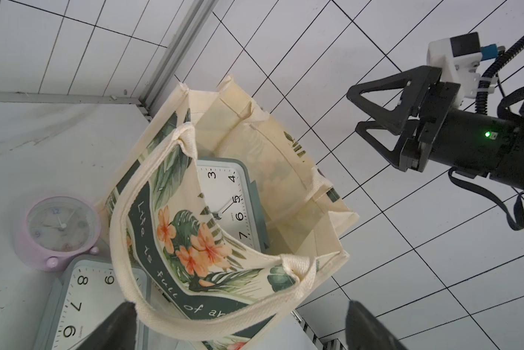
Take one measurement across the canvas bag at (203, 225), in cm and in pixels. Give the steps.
Real size ≈ 29.2 cm
Edges: (125, 296), (296, 142)
Size in pixels = √((296 − 125)² + (296 − 142)²) = 230 px
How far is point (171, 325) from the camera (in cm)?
23.5
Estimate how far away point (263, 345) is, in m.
0.429
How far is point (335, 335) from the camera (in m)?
0.572
